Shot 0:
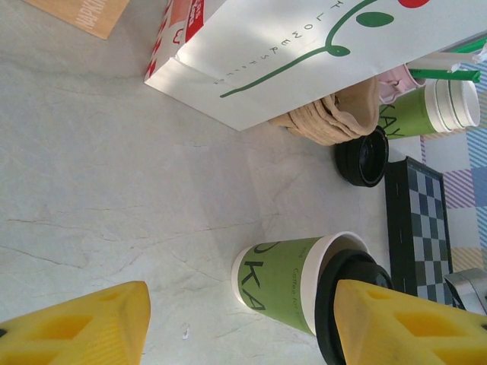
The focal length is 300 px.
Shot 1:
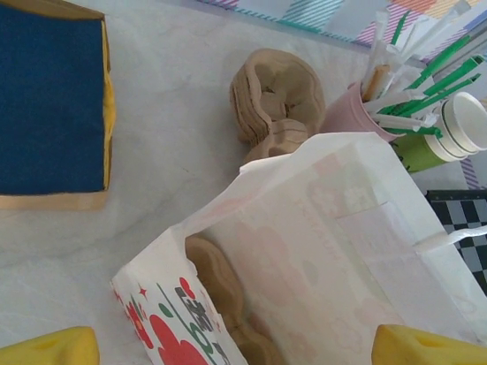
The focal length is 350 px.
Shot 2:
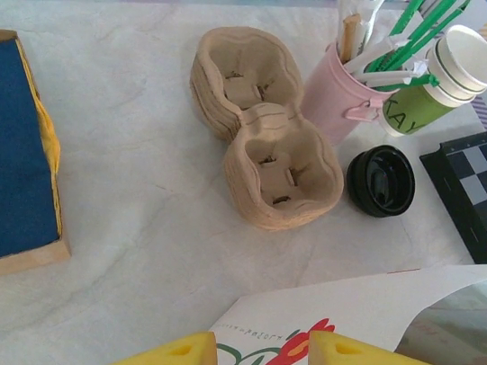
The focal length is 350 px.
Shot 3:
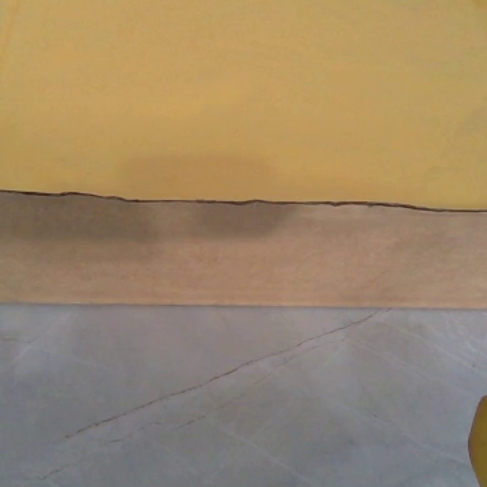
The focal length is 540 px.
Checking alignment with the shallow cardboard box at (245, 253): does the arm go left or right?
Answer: right
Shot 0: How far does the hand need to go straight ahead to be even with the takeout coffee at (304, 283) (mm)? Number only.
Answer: 93
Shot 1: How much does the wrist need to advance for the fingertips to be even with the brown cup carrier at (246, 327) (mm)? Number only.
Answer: 203
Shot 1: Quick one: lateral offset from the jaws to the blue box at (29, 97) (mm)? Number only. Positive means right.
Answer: -196
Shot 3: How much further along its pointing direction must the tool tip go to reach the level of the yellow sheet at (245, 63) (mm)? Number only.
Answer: 131
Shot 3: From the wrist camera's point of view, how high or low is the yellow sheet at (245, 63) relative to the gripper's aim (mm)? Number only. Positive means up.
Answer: 41
